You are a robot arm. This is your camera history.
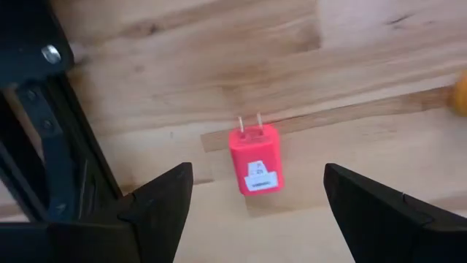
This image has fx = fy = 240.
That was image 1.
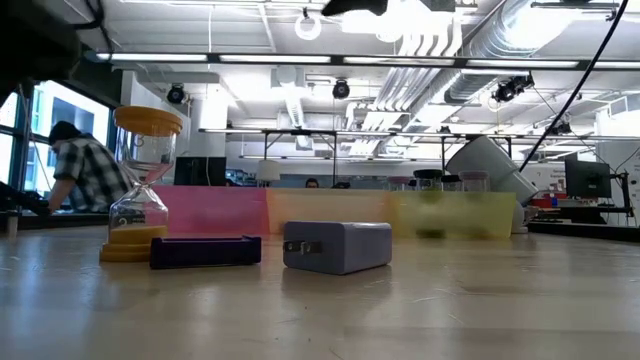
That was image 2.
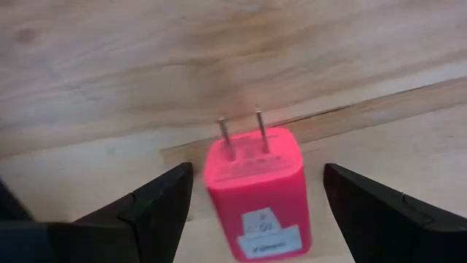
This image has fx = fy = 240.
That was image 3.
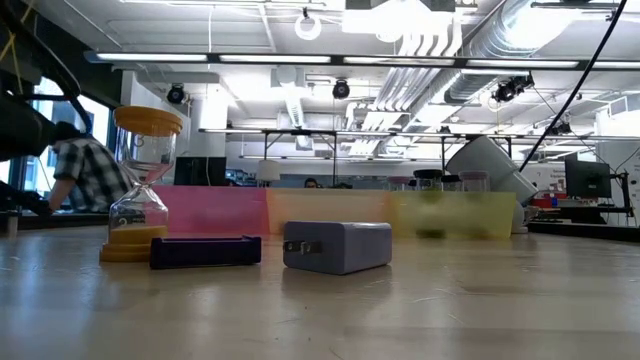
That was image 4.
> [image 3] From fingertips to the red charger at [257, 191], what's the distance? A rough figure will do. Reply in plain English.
From the fingertips, the distance to the red charger at [257, 191] comes to 4 cm.
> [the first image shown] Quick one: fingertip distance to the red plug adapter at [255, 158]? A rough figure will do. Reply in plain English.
The red plug adapter at [255, 158] sits 4 cm from the gripper's fingertips.
